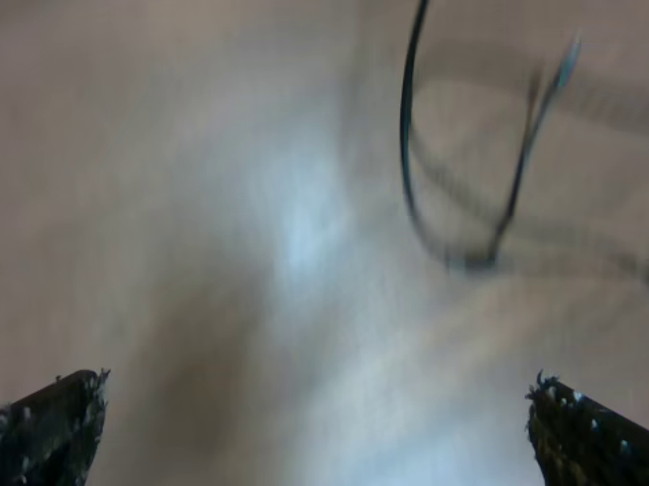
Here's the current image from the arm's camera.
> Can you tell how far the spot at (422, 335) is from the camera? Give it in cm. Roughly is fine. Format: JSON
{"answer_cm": 36}
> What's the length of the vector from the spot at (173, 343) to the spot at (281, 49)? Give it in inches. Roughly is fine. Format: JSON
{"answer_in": 10}
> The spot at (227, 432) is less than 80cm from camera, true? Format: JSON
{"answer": true}
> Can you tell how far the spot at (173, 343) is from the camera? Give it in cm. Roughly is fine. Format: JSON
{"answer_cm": 33}
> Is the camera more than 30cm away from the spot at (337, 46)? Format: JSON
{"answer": true}
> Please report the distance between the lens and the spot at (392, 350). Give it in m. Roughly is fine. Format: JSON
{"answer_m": 0.35}
